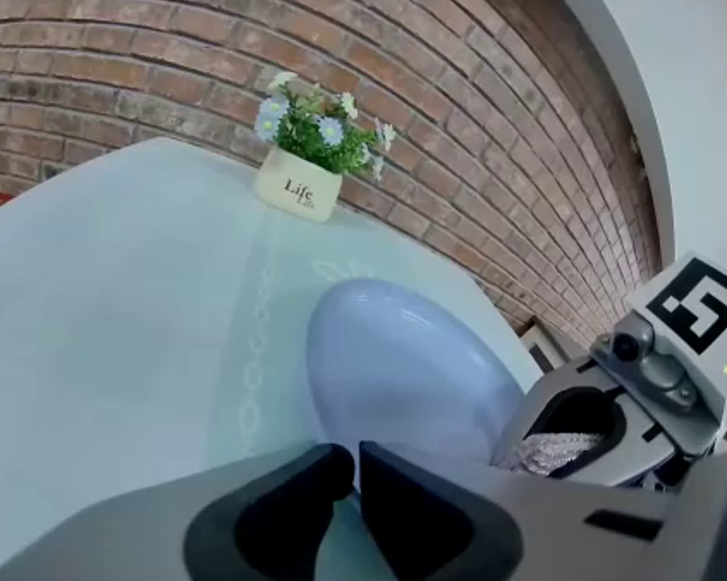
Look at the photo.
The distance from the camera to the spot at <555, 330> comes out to 1.032 m.
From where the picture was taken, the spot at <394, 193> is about 0.561 m away.
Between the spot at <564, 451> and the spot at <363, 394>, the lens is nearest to the spot at <564, 451>.
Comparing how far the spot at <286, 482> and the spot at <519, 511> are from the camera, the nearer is the spot at <519, 511>.
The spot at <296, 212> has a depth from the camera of 0.350 m.
